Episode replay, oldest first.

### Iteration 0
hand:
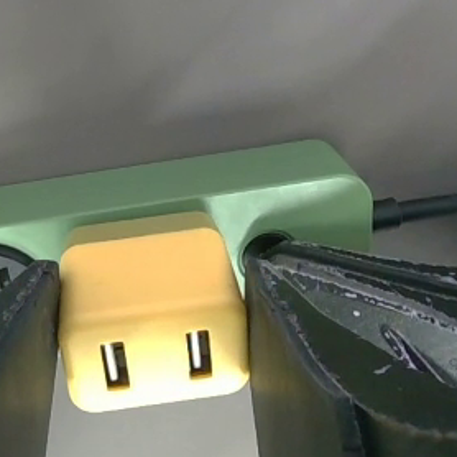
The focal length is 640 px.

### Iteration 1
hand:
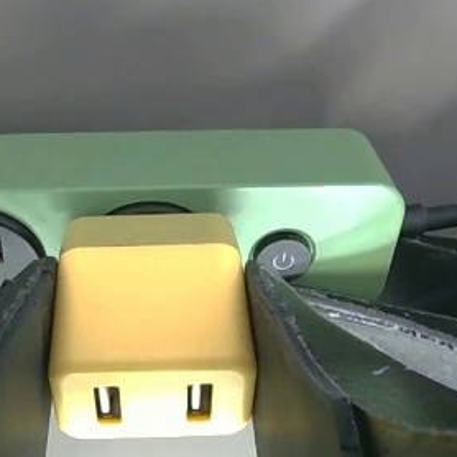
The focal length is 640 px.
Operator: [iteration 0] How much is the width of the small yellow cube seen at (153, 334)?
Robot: I'd put it at 3.9 cm.
